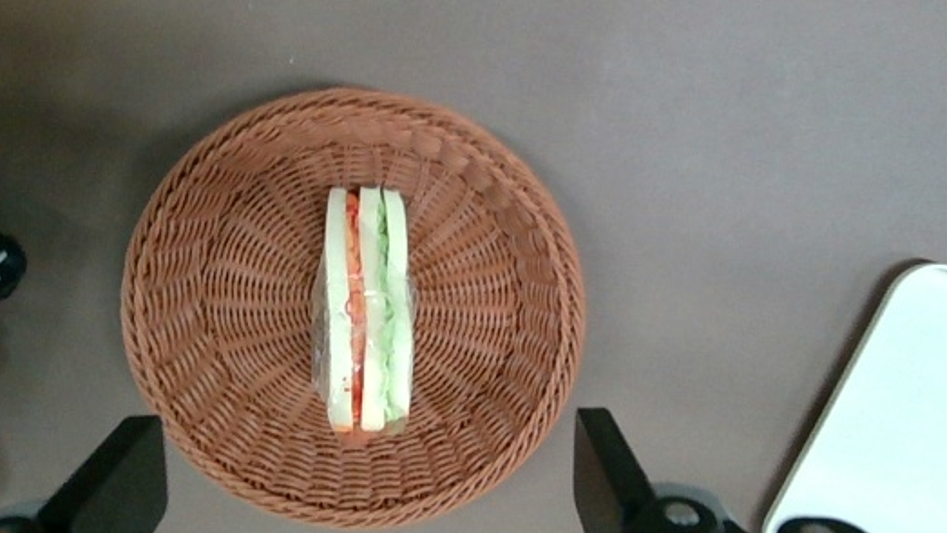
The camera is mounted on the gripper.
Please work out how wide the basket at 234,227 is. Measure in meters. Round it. 0.29 meters
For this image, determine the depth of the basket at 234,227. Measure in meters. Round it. The camera is 0.47 meters from the basket at 234,227.
